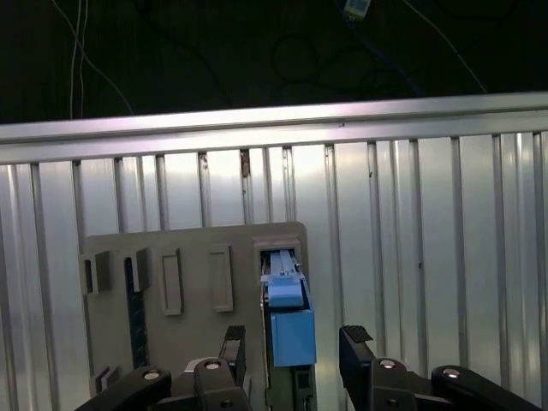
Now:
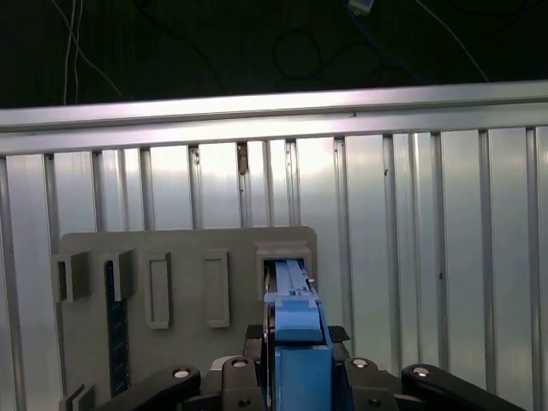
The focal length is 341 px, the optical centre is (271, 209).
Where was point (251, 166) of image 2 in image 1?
[252, 170]
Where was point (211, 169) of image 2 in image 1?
[217, 174]
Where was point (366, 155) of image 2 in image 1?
[353, 160]
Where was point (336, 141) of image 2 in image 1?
[326, 148]
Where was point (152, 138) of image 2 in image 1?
[166, 146]
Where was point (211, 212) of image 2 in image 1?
[218, 211]
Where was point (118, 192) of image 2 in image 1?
[137, 195]
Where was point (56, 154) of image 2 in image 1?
[83, 161]
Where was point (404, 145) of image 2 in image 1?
[386, 150]
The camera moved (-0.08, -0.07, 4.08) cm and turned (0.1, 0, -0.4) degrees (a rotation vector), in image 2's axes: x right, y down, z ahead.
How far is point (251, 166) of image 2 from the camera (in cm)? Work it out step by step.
Same point in image 1: (252, 170)
Lens distortion: small
Without the rotation = (252, 170) rotated by (-0.1, 0, 0.4) degrees = (252, 170)
Disparity in y = 170 - 166 = 4 px, too small to triangulate
Estimated depth ~ 27.9 cm
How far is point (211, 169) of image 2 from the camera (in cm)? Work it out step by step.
Same point in image 1: (217, 174)
Lens distortion: small
Without the rotation = (217, 174) rotated by (-0.1, 0, 0.4) degrees = (217, 174)
Disparity in x = 217 - 211 = 6 px, too small to triangulate
Estimated depth ~ 27.8 cm
